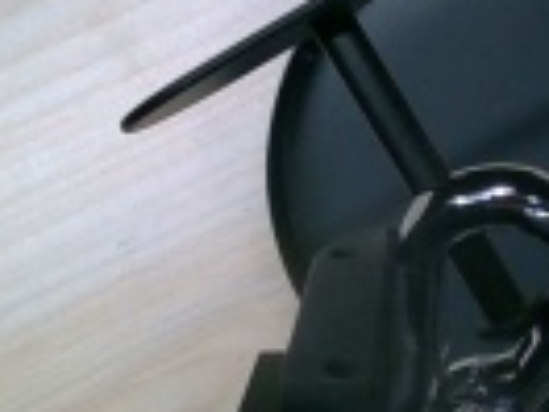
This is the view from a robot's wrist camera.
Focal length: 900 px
<question>Range to the spot at pixel (x=413, y=47)? Reply in plain English.</question>
<answer>271 mm.</answer>
<question>Range to the spot at pixel (x=230, y=118)? Reply in plain English.</question>
<answer>284 mm.</answer>
<question>Range to the spot at pixel (x=64, y=181)? Reply in plain English.</question>
<answer>294 mm.</answer>
